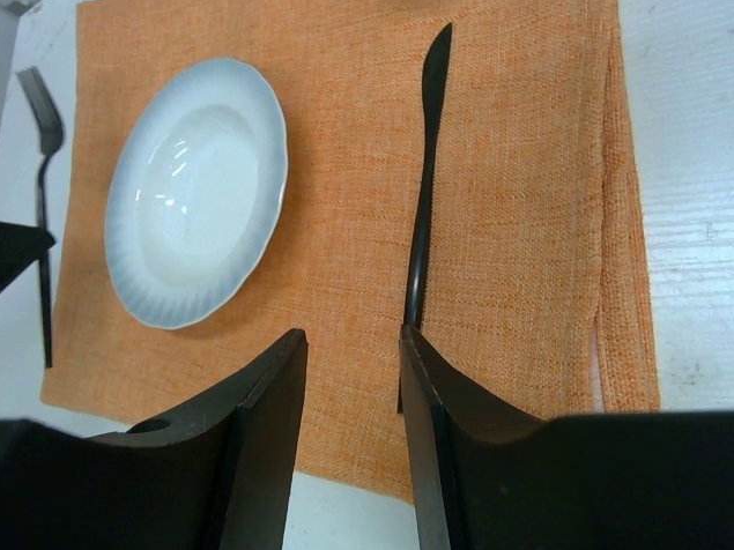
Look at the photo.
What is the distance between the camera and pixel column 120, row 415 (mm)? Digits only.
339
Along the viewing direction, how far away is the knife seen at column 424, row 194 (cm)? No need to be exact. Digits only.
24
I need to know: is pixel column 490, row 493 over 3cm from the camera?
Yes.
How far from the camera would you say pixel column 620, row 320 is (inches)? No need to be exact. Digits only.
6
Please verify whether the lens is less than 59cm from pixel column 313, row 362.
Yes.
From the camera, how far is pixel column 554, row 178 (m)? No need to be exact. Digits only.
0.20
